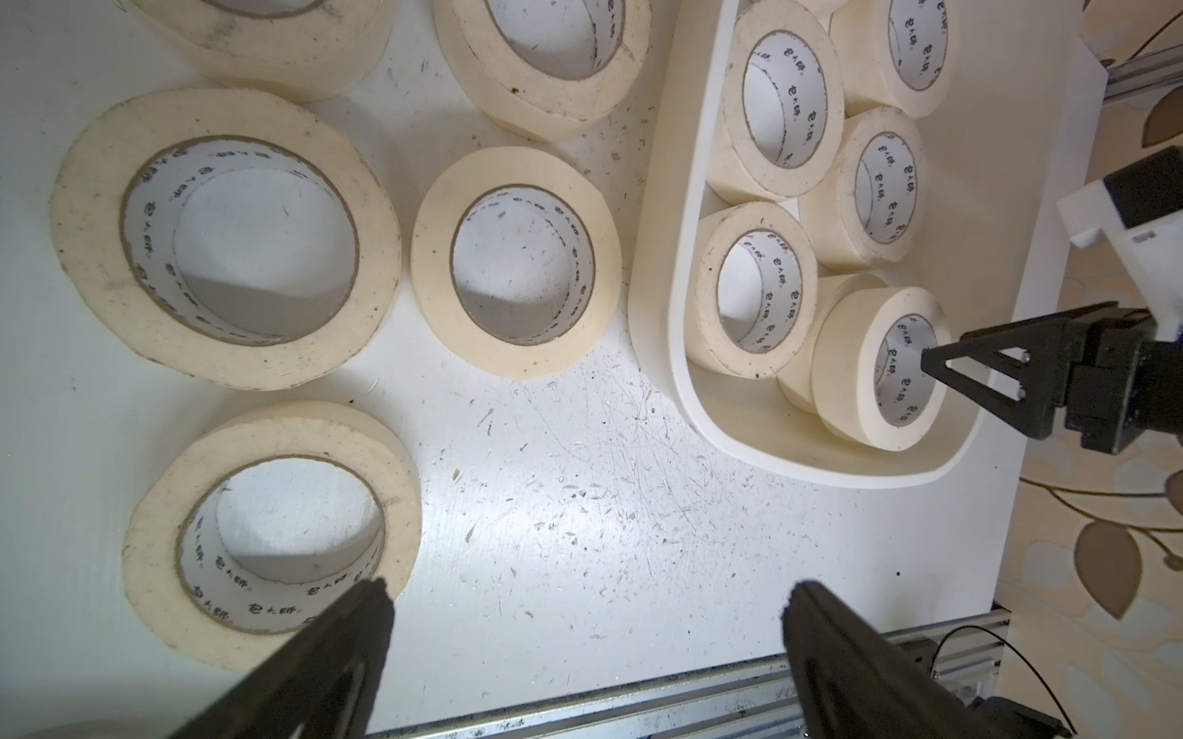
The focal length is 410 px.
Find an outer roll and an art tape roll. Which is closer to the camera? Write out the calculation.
Outer roll: at (758, 226), depth ~ 28.0 cm
Art tape roll: at (174, 140), depth ~ 16.1 cm
Compare the depths: 16.1 < 28.0
Answer: art tape roll
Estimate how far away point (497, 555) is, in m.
0.271
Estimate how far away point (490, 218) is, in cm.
24.6
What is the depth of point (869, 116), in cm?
31.5
